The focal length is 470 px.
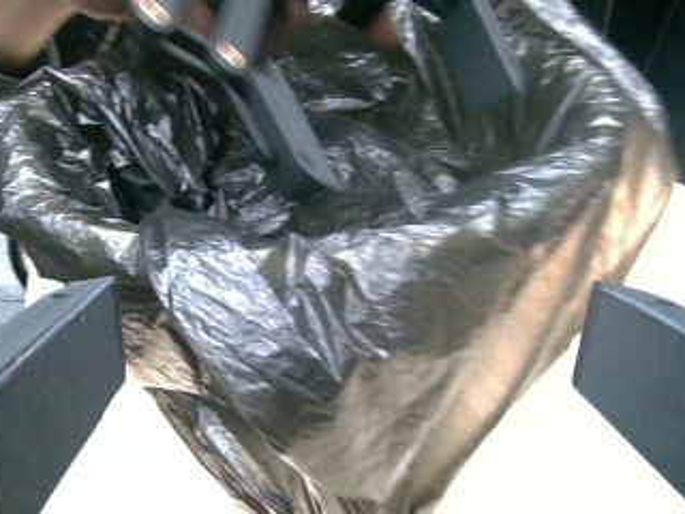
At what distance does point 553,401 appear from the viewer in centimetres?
29.9

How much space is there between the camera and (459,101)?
0.738ft

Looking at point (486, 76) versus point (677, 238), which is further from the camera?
point (677, 238)

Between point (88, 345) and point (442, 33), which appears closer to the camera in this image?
point (88, 345)

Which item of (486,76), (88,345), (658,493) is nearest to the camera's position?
(88,345)

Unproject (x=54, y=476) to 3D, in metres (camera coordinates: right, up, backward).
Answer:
(-0.043, -0.033, -0.065)

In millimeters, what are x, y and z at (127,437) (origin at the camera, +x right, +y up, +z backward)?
(-132, -111, -274)

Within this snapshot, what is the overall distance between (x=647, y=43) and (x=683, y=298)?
1.400 m

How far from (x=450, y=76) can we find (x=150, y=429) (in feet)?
0.852

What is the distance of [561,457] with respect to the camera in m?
0.272

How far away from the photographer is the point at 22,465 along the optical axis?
0.057 meters

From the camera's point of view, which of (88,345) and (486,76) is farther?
(486,76)

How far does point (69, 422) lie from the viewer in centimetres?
6.9

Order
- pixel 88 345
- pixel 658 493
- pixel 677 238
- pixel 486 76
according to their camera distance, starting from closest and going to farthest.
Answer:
pixel 88 345 < pixel 486 76 < pixel 658 493 < pixel 677 238

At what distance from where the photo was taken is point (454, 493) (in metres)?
0.256

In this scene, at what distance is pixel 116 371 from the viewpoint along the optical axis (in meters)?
0.087

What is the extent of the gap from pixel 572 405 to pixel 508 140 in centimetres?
17.9

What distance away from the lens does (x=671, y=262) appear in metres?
0.395

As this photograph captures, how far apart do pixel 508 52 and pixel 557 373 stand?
8.37 inches

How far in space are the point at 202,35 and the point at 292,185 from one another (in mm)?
55

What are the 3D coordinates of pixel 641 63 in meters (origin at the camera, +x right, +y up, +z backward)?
(0.886, 0.578, -1.464)

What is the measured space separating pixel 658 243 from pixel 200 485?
15.88 inches

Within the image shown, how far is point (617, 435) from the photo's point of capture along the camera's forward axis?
0.284m
